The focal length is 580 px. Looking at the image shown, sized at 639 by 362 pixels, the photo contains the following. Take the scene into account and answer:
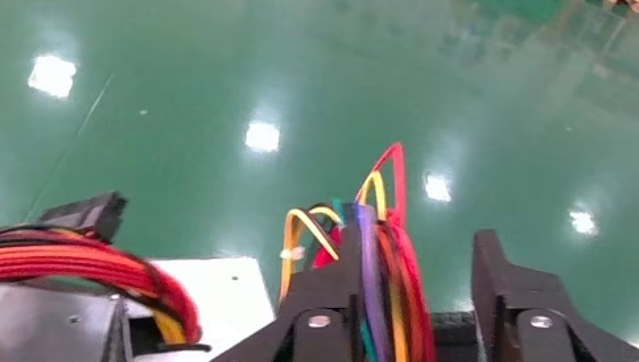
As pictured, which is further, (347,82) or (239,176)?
(347,82)

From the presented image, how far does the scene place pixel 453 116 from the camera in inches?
103.40

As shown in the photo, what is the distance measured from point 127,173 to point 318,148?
0.679 m

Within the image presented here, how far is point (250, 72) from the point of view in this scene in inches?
93.03

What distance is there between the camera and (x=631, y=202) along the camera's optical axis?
2.564 meters

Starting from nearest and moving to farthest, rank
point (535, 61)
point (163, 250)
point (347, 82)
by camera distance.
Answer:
point (163, 250)
point (347, 82)
point (535, 61)

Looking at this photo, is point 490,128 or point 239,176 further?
point 490,128

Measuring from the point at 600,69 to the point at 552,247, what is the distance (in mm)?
2218

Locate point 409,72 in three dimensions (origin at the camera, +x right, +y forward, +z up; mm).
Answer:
(445, 2835, 526)

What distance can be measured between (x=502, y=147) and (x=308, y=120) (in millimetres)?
933

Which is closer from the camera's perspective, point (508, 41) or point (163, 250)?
point (163, 250)

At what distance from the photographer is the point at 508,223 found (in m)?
2.147

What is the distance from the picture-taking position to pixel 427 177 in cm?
220.2

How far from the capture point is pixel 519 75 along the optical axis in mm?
3264

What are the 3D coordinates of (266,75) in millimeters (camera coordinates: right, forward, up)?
(-205, 2378, 412)

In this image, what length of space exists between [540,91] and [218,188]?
2151 mm

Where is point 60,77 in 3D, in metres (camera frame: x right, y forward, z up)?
(-0.822, 1.976, 0.325)

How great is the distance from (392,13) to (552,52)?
120.9 cm

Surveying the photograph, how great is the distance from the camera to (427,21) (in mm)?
3406

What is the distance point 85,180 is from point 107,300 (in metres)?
1.495

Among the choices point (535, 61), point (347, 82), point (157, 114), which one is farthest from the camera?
point (535, 61)

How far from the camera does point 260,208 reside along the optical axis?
1773mm

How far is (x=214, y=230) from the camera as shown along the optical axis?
1645 millimetres
